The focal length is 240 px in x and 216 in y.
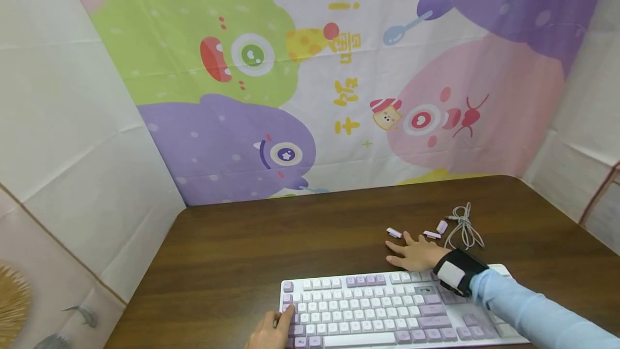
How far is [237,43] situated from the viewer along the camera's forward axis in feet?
1.488

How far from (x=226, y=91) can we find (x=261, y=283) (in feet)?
1.483

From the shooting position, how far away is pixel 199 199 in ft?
2.380

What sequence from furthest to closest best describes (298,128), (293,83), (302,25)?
(298,128), (293,83), (302,25)

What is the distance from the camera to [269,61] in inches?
18.83

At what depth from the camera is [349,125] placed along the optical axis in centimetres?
58.5

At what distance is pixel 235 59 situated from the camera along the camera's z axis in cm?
47.2

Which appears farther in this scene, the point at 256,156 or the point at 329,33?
the point at 256,156

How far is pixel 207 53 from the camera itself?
0.463 m

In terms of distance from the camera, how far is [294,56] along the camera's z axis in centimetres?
47.6

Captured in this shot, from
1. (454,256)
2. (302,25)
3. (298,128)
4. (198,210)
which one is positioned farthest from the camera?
(198,210)

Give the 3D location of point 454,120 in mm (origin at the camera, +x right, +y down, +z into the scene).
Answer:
(347, -147, 595)

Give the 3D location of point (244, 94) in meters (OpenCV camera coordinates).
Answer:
(-0.144, -0.190, 0.517)

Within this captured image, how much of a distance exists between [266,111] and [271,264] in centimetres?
38.2

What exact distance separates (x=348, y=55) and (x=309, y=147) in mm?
242

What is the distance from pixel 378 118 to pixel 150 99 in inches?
20.00

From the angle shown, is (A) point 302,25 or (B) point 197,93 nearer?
(A) point 302,25

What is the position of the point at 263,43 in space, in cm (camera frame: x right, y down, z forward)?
(-9.1, -27.5, 45.7)

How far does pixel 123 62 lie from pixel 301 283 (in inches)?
22.98

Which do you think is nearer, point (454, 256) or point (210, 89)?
point (454, 256)

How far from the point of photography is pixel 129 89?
0.504 meters

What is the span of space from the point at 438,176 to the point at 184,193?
0.743 metres

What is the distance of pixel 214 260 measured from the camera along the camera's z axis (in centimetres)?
56.7
